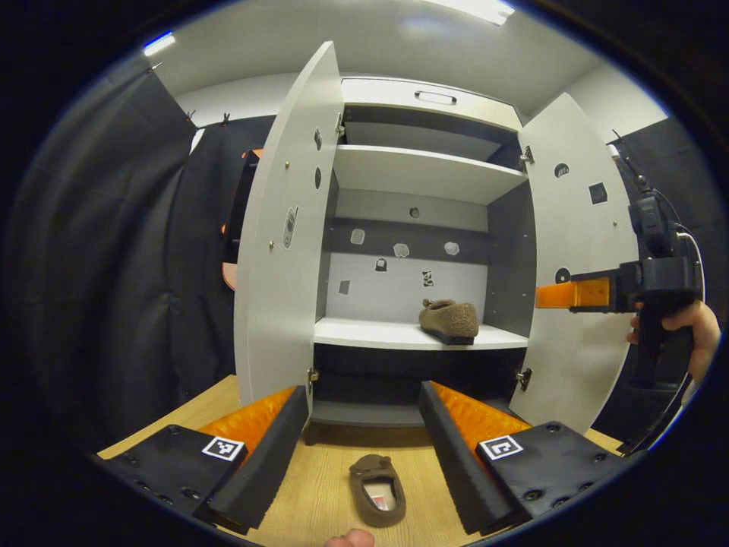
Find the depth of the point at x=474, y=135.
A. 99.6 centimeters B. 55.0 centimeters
B. 55.0 centimeters
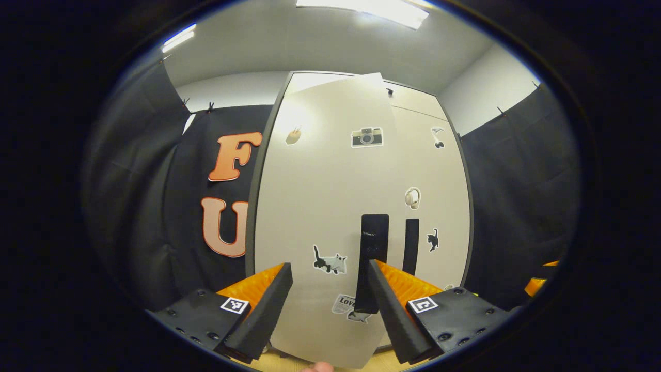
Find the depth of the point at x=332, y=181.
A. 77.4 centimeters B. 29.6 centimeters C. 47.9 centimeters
B. 29.6 centimeters
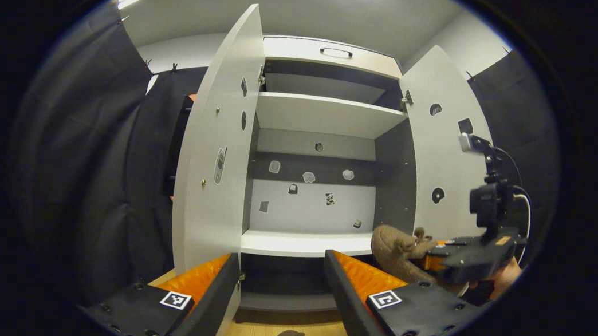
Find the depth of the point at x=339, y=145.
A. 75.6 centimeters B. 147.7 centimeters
A. 75.6 centimeters
